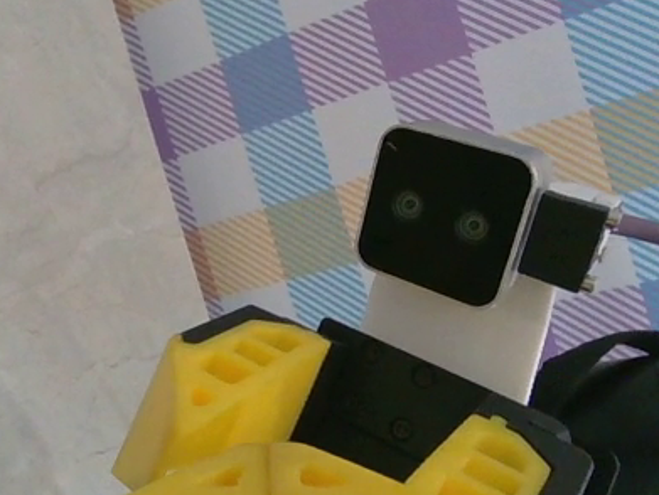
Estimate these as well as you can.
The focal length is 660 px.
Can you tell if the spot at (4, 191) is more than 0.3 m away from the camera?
yes
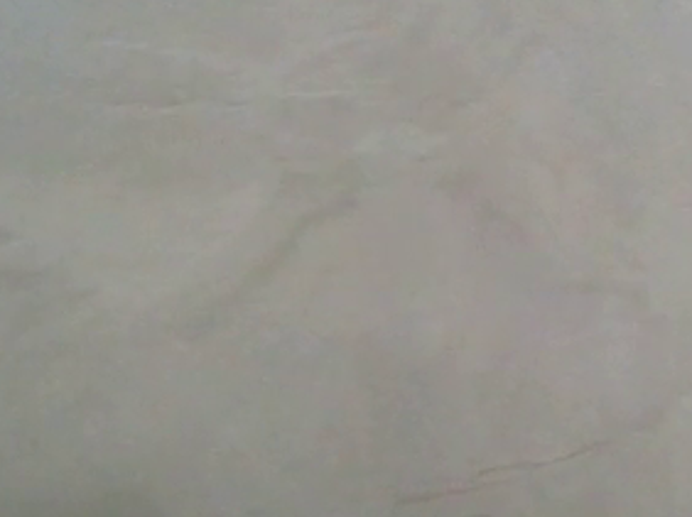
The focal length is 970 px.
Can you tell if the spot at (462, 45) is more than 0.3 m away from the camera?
no
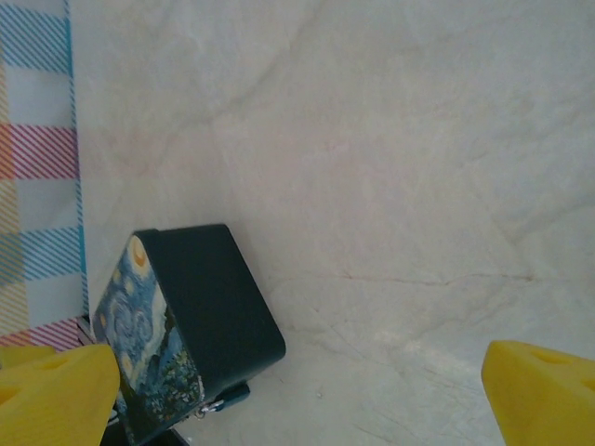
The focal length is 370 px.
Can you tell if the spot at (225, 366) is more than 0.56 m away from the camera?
no
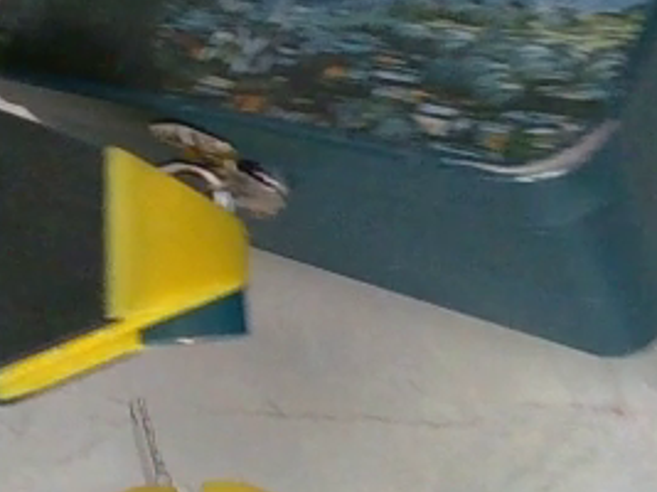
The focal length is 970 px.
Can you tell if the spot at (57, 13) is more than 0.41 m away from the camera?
no
